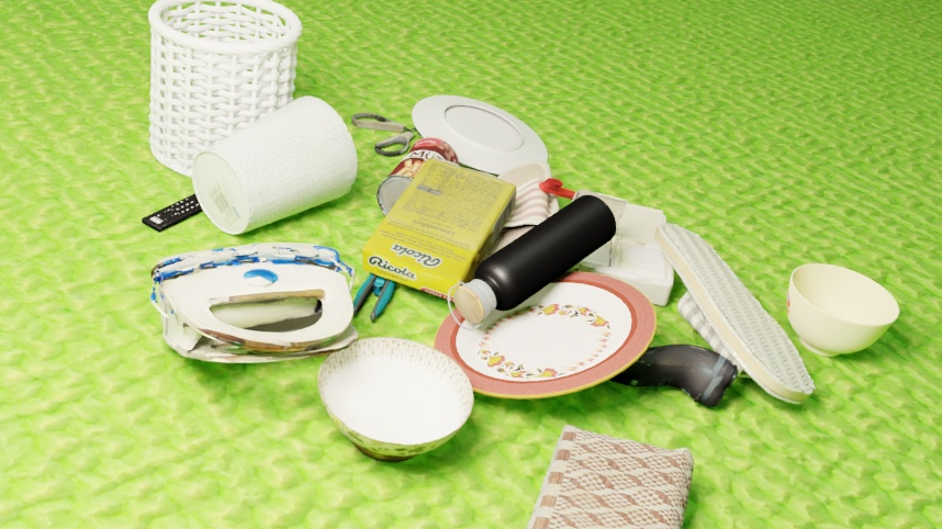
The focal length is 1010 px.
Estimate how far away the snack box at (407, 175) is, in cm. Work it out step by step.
Opposite edges: (376, 197), (449, 145)
True size across the line of sight: about 11.5 cm
Size in pixels = sqrt((449 - 376)^2 + (197 - 145)^2) = 90 px
Distance = focal length * true size / size in pixels = 1010 * 11.5 / 90 = 129.1 cm
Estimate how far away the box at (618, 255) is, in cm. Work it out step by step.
Opposite edges: (579, 191), (665, 305)
True size across the line of sight: about 17.6 cm
Size in pixels = sqrt((665 - 579)^2 + (305 - 191)^2) = 143 px
Distance = focal length * true size / size in pixels = 1010 * 17.6 / 143 = 124.3 cm
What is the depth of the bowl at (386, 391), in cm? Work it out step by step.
Opposite edges: (319, 394), (473, 394)
True size across the line of sight: about 14.2 cm
Size in pixels = 473 - 319 = 154 px
Distance = focal length * true size / size in pixels = 1010 * 14.2 / 154 = 93.1 cm
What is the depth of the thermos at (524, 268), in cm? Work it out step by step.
Opposite edges: (457, 312), (611, 210)
True size across the line of sight: about 20.1 cm
Size in pixels = sqrt((611 - 457)^2 + (312 - 210)^2) = 185 px
Distance = focal length * true size / size in pixels = 1010 * 20.1 / 185 = 109.7 cm
